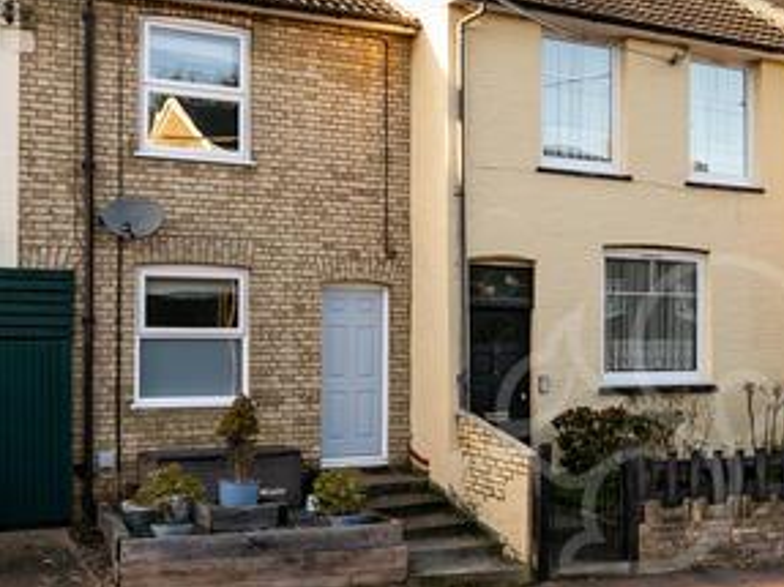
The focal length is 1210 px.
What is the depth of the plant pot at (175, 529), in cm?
1081.6
